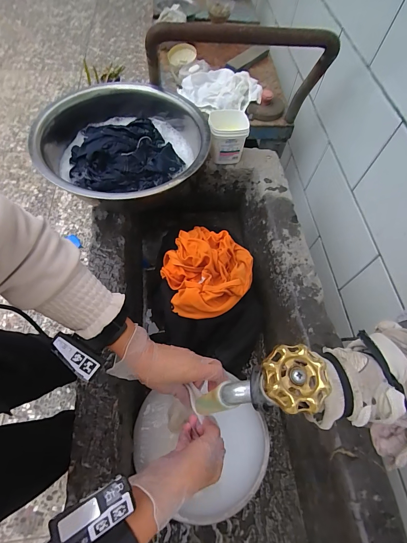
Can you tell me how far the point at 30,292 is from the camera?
12.38 inches

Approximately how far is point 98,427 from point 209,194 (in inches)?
24.73

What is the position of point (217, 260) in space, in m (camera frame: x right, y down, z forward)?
(0.027, -0.021, 0.558)

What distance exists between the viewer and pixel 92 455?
441 mm

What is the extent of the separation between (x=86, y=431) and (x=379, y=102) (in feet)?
3.922

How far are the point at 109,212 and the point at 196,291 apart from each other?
0.940ft

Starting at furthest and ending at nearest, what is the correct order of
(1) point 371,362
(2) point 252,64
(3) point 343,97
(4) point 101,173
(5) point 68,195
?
(5) point 68,195 > (2) point 252,64 > (3) point 343,97 > (4) point 101,173 > (1) point 371,362

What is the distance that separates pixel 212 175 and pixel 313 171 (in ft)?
1.464

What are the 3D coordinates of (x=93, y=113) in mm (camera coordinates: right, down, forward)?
(-281, -402, 726)

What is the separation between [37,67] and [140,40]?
0.819 m

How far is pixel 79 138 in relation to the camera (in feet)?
2.384

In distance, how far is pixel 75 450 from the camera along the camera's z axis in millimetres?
446

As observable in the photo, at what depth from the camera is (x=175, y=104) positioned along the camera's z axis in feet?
2.350

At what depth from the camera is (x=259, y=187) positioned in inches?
29.58

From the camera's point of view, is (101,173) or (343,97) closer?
(101,173)

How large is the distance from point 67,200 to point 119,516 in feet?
5.073

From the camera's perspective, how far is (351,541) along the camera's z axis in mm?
423

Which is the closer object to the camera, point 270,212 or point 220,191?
point 270,212

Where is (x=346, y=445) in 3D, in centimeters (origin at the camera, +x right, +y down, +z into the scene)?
(23.5, 28.4, 46.6)

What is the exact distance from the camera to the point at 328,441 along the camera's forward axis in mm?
476

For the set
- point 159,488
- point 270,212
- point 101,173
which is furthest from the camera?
point 270,212

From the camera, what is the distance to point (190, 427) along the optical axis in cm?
38.4
